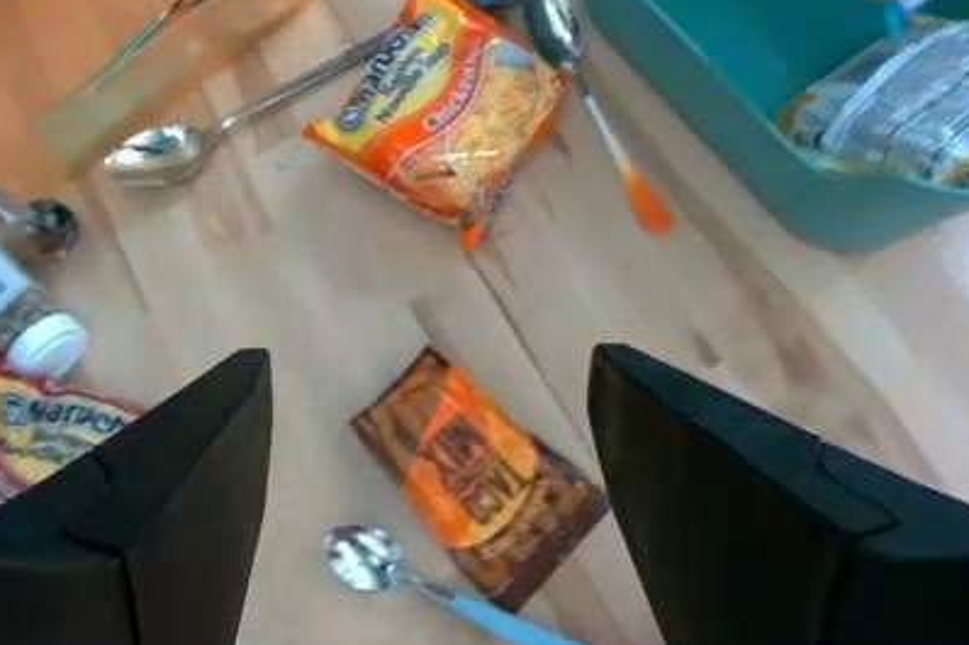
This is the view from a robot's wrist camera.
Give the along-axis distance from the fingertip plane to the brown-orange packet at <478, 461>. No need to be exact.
The remaining forward travel before the fingers are even with the brown-orange packet at <478, 461> is 24 cm.
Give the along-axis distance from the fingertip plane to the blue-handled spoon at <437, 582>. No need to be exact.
The remaining forward travel before the fingers are even with the blue-handled spoon at <437, 582> is 22 cm.
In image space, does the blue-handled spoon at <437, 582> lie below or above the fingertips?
In the picture, the blue-handled spoon at <437, 582> is below the fingertips.
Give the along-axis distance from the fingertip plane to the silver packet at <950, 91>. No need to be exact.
The remaining forward travel before the fingers are even with the silver packet at <950, 91> is 29 cm.
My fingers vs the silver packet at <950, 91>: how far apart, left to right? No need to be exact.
Relative to the jaws, the side-to-side position of the silver packet at <950, 91> is 27 cm right.
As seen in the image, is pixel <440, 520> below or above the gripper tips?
Pixel <440, 520> appears below the gripper tips in the image.
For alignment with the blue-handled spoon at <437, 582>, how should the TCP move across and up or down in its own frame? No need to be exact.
To center the blue-handled spoon at <437, 582> on the tool axis, the gripper moves 2 cm right and 24 cm down.
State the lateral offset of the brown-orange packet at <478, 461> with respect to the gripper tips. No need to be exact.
Compared with the fingertips, the brown-orange packet at <478, 461> sits off to the side by 4 cm right.
